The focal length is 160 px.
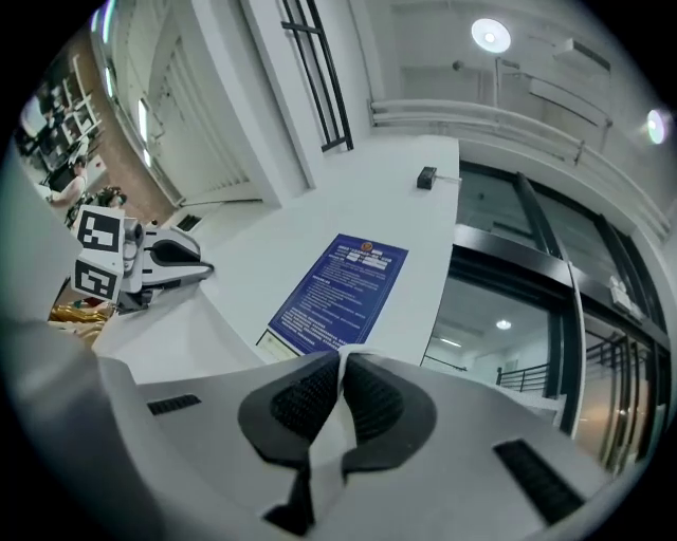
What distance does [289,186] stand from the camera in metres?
1.04

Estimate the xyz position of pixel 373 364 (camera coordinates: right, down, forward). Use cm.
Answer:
(1.9, 5.5, 8.8)

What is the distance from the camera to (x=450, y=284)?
854mm

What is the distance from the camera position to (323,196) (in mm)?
984

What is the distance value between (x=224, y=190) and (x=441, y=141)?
2896mm

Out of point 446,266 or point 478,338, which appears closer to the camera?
point 446,266

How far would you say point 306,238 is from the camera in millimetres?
720

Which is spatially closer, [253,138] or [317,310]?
[317,310]

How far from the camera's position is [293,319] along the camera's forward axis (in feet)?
1.56

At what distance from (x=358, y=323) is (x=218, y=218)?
1.79 m

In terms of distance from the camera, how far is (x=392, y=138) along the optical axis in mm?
1770

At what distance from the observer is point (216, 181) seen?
5.817 ft

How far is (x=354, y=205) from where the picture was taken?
0.80 metres

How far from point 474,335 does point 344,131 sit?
7.515ft

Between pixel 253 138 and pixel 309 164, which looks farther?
pixel 309 164

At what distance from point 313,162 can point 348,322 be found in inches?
45.11

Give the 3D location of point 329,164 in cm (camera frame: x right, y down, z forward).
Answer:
(-13.7, -114.3, 148.4)

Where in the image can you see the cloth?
(332, 442)
